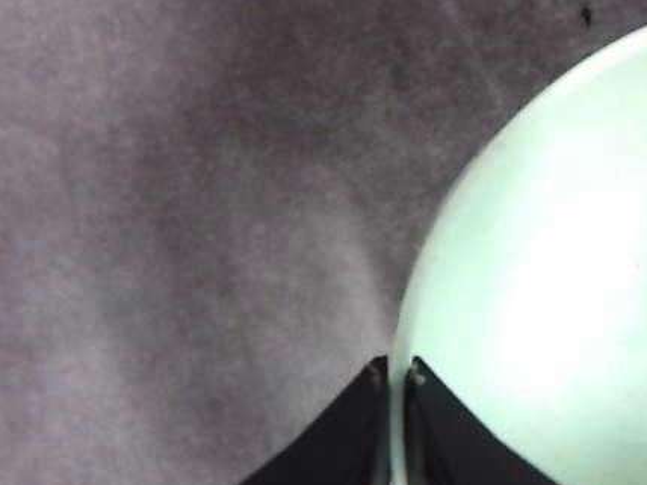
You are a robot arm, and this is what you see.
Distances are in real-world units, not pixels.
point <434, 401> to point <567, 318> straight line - 7 cm
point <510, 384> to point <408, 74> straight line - 8 cm
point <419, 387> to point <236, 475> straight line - 10 cm
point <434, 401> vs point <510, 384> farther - point <510, 384>
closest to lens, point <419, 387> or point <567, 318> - point <419, 387>
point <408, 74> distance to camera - 18 cm
